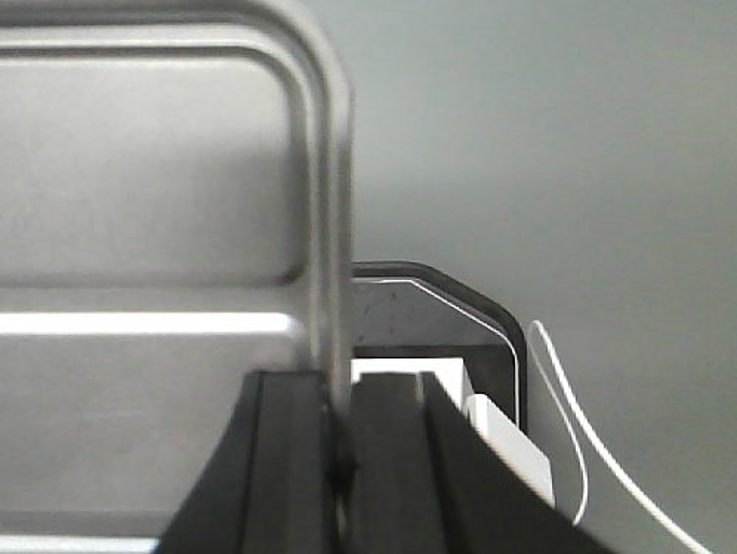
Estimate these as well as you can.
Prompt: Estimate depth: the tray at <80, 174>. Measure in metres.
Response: 0.123 m

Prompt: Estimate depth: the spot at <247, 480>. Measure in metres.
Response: 0.077 m

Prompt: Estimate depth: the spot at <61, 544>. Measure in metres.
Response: 0.148 m

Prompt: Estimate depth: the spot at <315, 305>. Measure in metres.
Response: 0.133 m

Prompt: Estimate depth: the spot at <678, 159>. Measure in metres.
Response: 0.949 m

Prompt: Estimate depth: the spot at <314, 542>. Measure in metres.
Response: 0.070 m

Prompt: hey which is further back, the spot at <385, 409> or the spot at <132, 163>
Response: The spot at <132, 163>

